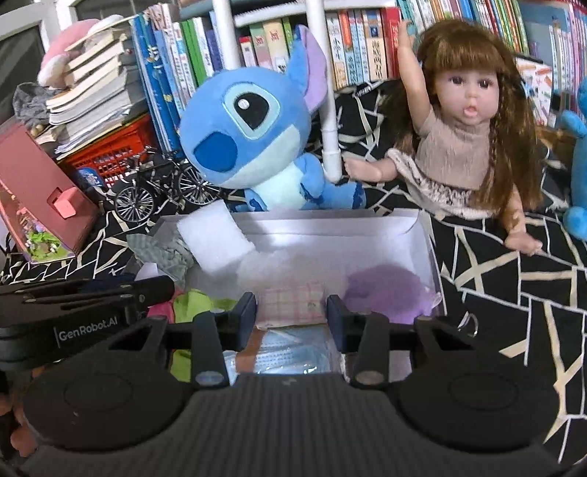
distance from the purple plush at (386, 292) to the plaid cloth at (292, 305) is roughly 2.8 inches
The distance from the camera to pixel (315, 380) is 2.4 inches.
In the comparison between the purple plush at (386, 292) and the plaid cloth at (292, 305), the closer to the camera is the plaid cloth.
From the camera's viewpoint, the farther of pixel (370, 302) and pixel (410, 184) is pixel (410, 184).
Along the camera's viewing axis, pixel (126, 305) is 4.6 inches out.
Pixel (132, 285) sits 5.5 inches from the camera.
